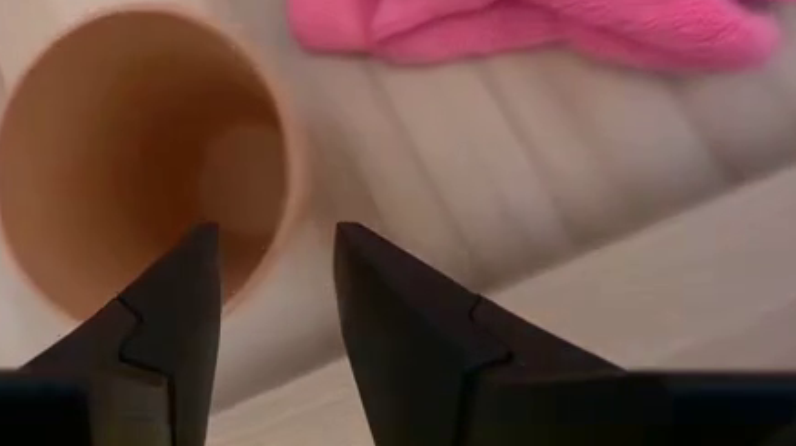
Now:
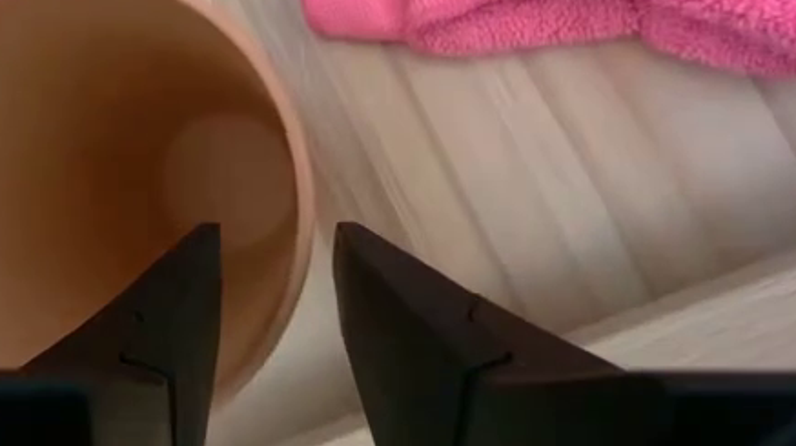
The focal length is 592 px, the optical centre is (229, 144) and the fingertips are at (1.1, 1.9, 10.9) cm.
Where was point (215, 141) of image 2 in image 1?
[232, 145]
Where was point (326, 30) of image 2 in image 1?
[310, 45]
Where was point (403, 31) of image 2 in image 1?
[369, 43]
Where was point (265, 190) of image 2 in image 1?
[269, 184]
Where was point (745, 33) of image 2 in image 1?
[635, 35]
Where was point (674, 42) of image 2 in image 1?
[588, 45]
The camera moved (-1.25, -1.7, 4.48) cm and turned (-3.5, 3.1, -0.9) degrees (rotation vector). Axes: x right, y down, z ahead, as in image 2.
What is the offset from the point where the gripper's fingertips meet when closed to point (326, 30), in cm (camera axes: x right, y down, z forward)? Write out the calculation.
Match in image 1: (310, 45)
Lens distortion: small
Corrected for the turn = (310, 45) rotated by (3.5, -3.1, 0.9) degrees = (280, 9)
Parallax in x = 280 - 326 = -46 px
Pixels from centre = 280 - 229 = 51 px
Depth = (focal length * move right - pixels from centre * move ahead) / parallax = (592 * (-1.25) - 51 * 4.48) / (-46) = (-740 - 228.48) / (-46) = -968.48 / (-46) = 21.1 cm
Right of the camera = (x - centre x) * depth / focal length = (326 - 229) * 21.1 / 592 = 3.5 cm
Down from the camera = (y - centre y) * depth / focal length = (30 - 144) * 21.1 / 592 = -4.1 cm
From the fingertips = (right, down, depth) - fingertips = (3.5, -4.1, 21.1) - (1.1, 1.9, 10.9) = (2.4, -6.0, 10.2) cm
Would closing now pinch that exact spot? no
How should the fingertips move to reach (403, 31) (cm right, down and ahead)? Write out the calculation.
Match in image 1: (369, 43)
Lens distortion: small
Corrected for the turn = (369, 43) rotated by (3.5, -3.1, 0.9) degrees = (339, 9)
Parallax in x = 339 - 403 = -64 px
Pixels from centre = 339 - 229 = 110 px
Depth = (focal length * move right - pixels from centre * move ahead) / parallax = (592 * (-1.25) - 110 * 4.48) / (-64) = (-740 - 492.8) / (-64) = -1232.8 / (-64) = 19.3 cm
Right of the camera = (x - centre x) * depth / focal length = (403 - 229) * 19.3 / 592 = 5.7 cm
Down from the camera = (y - centre y) * depth / focal length = (31 - 144) * 19.3 / 592 = -3.7 cm
From the fingertips = (right, down, depth) - fingertips = (5.7, -3.7, 19.3) - (1.1, 1.9, 10.9) = (4.6, -5.6, 8.4) cm
Would closing now pinch that exact spot? no
